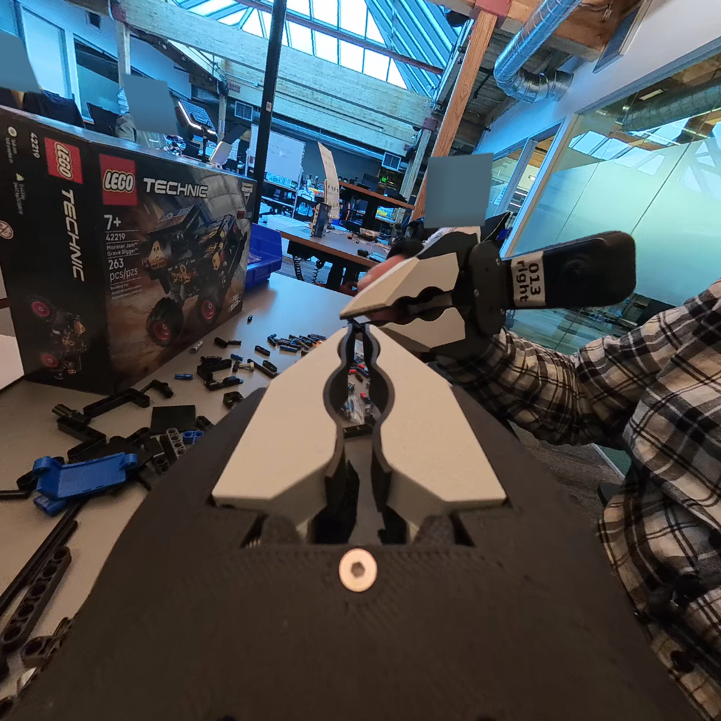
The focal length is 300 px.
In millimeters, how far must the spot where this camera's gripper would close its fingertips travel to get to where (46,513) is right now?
209

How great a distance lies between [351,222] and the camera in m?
3.265

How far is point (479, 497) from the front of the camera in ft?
0.210

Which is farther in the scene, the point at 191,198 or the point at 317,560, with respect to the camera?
the point at 191,198

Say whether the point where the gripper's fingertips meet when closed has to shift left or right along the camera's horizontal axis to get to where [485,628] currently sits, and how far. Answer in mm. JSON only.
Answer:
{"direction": "right", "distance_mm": 18}

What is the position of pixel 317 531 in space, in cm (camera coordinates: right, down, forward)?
(-3.0, 11.8, 21.0)

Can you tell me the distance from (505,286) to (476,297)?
4.4 cm

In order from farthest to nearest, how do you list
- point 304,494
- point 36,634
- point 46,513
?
point 46,513 > point 36,634 > point 304,494

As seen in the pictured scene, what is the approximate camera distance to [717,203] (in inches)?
83.63

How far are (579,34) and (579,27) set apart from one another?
49mm

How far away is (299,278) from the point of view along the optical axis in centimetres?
229.7

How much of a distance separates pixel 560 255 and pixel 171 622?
0.254m

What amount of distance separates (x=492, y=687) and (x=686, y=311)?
1.420ft

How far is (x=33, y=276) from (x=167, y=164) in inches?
5.03

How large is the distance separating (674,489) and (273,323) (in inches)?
19.56

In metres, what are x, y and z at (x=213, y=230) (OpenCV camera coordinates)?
(-0.164, -0.144, 0.337)

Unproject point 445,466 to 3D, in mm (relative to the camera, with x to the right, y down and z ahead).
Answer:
(20, 25, 70)

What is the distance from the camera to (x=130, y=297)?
246 millimetres

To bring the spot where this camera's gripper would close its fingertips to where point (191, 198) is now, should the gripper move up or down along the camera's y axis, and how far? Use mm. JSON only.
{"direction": "up", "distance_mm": 137}

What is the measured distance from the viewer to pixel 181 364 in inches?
12.91

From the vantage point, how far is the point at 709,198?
218.3cm

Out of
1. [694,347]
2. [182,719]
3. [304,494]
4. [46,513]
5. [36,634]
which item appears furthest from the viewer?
[694,347]

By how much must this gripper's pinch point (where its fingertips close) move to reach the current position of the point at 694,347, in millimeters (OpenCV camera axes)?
(313, 3, 133)

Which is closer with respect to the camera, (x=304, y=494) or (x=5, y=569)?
(x=304, y=494)

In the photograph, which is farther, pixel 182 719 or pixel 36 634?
pixel 36 634

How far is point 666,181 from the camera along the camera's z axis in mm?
2461

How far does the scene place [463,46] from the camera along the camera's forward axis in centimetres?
393.2
